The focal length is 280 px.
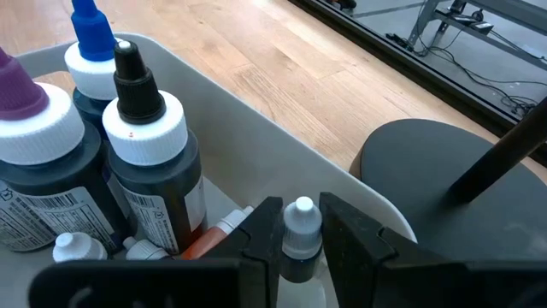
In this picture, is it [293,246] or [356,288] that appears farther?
[293,246]

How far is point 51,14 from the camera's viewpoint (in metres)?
0.316

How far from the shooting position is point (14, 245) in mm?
144

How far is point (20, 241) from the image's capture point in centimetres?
14.1

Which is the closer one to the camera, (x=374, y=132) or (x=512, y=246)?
(x=512, y=246)

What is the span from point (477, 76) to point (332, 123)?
2.521 metres

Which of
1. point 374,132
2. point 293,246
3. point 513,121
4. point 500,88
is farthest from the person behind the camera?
point 500,88

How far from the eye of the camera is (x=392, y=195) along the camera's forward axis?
0.609ft

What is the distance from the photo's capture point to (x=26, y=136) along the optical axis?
0.296 ft

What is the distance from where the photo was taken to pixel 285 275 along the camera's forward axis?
0.111m

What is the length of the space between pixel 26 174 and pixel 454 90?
367 mm

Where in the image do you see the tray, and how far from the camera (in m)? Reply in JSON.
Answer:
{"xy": [282, 162], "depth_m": 0.143}

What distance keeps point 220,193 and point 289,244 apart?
0.107 m

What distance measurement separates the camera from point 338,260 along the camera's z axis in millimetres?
84

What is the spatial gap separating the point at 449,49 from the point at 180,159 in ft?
9.747

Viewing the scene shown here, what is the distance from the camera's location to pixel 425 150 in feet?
0.724

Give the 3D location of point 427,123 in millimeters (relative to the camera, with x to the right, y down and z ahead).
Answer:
(135, -27, 244)

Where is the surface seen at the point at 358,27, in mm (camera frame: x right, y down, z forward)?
(113, -172, 374)
